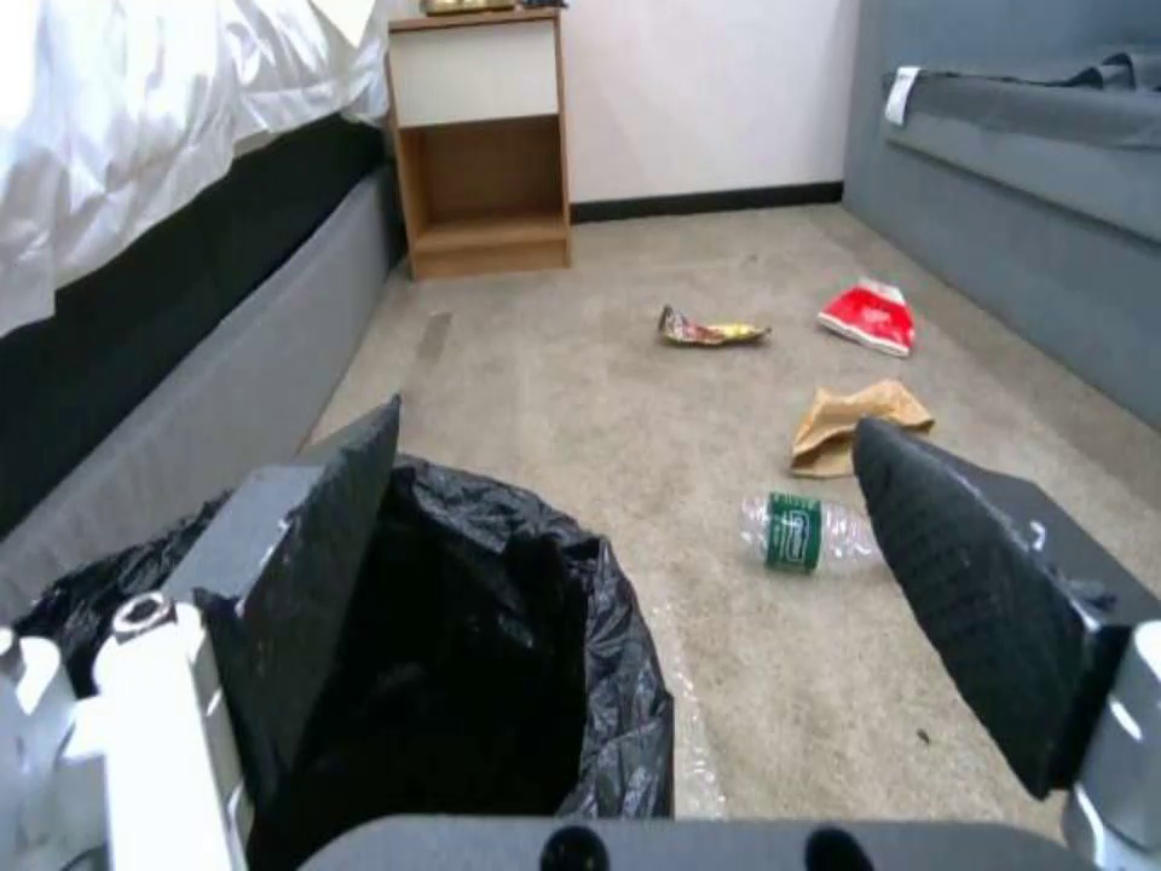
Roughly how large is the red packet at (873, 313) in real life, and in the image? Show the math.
Physical span ≈ 11.3 cm
Endpoints: (861, 342), (886, 285)
Span in pixels = sqrt((886 - 861)^2 + (342 - 285)^2) = 62 px
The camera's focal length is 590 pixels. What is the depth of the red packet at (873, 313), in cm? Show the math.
Distance = focal length * physical span / span in pixels = 590 * 11.3 / 62 = 107.5 cm
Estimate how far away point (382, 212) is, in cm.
144.2
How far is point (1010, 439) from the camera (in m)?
0.824
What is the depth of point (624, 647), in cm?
22.2
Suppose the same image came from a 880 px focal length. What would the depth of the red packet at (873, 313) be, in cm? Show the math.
Distance = focal length * physical span / span in pixels = 880 * 11.3 / 62 = 160.4 cm
